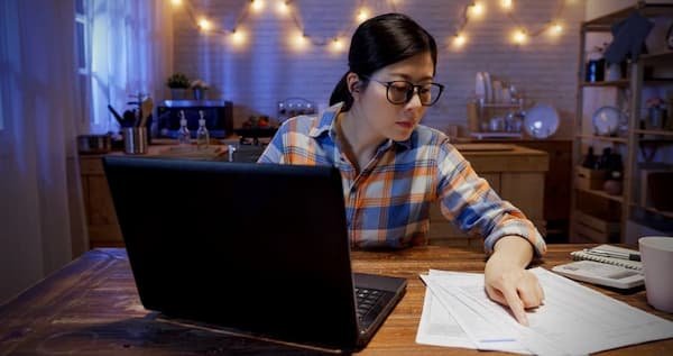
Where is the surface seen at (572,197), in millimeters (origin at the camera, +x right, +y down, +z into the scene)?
(1893, 153, 4418)

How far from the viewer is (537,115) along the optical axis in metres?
4.71

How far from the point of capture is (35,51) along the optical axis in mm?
2270

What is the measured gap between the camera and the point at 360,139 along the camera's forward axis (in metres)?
1.46

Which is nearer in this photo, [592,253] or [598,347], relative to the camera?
[598,347]

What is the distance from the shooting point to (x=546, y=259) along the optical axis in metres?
1.19

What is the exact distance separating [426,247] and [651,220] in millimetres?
2944

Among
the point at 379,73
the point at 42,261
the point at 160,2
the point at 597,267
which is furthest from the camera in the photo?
the point at 160,2

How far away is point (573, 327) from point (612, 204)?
158 inches

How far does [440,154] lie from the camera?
143cm

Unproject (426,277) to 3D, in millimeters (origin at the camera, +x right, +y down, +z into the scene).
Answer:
(171, 189, 1046)

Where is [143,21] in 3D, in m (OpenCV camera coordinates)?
(-1.38, -1.11, 3.93)

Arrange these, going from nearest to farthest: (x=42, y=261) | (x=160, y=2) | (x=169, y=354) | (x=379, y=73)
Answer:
(x=169, y=354), (x=379, y=73), (x=42, y=261), (x=160, y=2)

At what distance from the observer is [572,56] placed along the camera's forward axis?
4844 mm

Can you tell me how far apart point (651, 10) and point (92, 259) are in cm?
387

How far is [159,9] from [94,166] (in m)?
2.01

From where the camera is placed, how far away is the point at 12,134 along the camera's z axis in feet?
7.11

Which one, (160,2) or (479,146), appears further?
(160,2)

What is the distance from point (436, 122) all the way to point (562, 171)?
1.11 metres

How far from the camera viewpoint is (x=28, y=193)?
2215 millimetres

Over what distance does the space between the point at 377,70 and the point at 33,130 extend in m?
1.66

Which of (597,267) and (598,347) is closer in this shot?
(598,347)

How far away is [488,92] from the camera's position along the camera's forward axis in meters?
4.60
